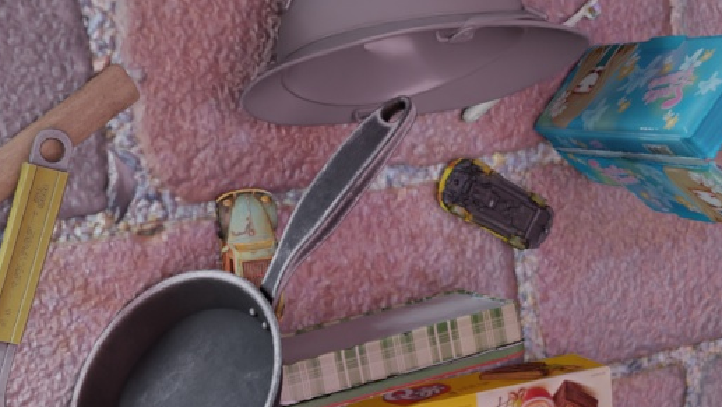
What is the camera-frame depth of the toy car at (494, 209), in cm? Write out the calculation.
Edges: (440, 173), (548, 232)
True size across the view ≈ 10.1 cm
Size in the image = sqrt((548 - 440)^2 + (232 - 173)^2) = 123 px
Focal length ≈ 1280 px
Depth = focal length * true size / size in the image = 1280 * 10.1 / 123 = 105.1 cm
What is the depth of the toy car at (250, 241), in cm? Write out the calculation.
Edges: (256, 188), (256, 284)
True size across the view ≈ 7.4 cm
Size in the image = 284 - 188 = 96 px
Depth = focal length * true size / size in the image = 1280 * 7.4 / 96 = 98.7 cm
